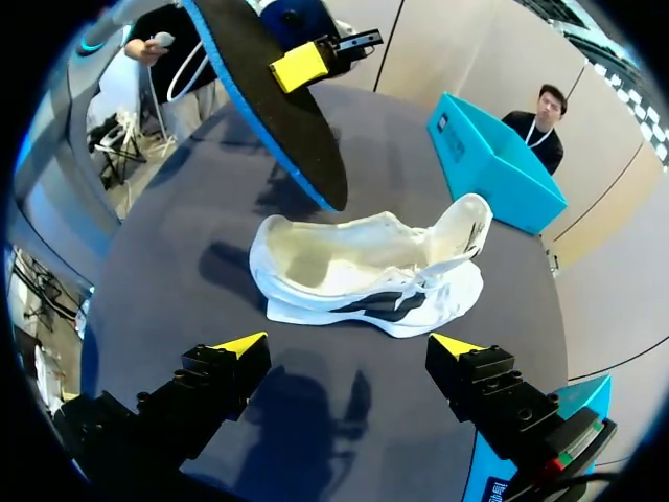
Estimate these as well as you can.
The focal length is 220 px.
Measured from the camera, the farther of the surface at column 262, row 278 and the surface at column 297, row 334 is the surface at column 297, row 334.
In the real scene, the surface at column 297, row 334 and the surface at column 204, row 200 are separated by 26.4 cm, point to point.
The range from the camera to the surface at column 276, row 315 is 23.3 cm.
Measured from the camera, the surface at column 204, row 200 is 30.0 cm away.
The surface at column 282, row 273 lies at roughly 17.4 cm from the camera.
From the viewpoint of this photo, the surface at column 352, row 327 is 25.4 cm away.
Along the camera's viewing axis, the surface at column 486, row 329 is 28.4 cm out.
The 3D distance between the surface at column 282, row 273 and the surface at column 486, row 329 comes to 30.8 cm.
